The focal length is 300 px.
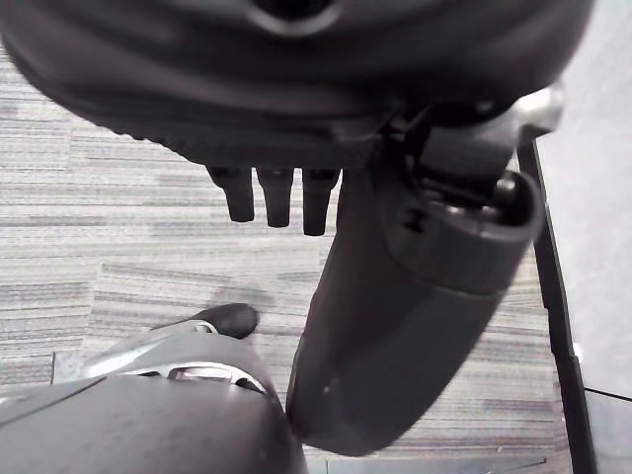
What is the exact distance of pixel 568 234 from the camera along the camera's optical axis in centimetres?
71.6

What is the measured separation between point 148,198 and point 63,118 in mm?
245

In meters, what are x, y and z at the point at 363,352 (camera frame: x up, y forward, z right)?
(-0.029, 0.082, 0.013)

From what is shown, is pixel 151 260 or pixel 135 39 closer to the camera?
pixel 135 39

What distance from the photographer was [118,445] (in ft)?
0.38

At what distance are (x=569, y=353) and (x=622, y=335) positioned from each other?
0.13 m

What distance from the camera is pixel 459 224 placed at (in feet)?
0.18

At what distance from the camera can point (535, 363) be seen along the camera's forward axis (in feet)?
2.40

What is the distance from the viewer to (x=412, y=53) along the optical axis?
0.131 feet

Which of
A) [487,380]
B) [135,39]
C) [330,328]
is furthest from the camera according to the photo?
[487,380]

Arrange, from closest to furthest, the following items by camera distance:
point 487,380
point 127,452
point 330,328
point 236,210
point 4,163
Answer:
point 330,328
point 127,452
point 236,210
point 4,163
point 487,380

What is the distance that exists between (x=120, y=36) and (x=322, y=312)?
0.245ft

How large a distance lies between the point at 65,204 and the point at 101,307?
21.7 centimetres

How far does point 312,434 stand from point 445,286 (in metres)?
0.12

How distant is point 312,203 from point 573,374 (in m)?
0.89

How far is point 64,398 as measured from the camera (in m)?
0.15

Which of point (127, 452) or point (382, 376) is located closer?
point (382, 376)

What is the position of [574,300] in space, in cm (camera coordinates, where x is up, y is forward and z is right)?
(-12.5, 70.2, 61.2)

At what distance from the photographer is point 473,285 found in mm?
61

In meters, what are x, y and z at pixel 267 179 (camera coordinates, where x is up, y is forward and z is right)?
(0.027, 0.115, -0.019)

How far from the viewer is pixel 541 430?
2.299 feet

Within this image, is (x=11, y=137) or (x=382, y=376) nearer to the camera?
(x=382, y=376)

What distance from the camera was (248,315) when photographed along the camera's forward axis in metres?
0.60
